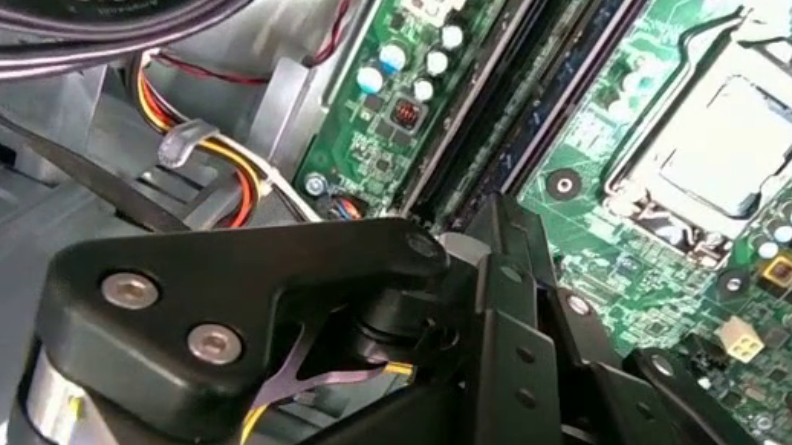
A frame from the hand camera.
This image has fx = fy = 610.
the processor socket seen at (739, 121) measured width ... 5.2 cm
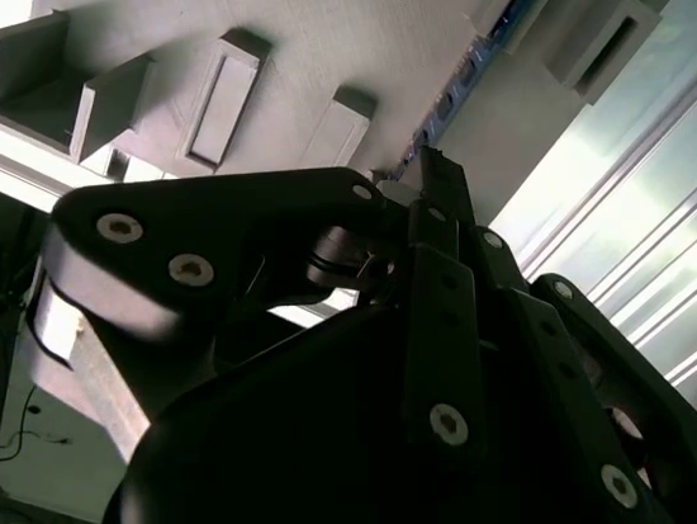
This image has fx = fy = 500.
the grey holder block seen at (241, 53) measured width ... 1.7 cm
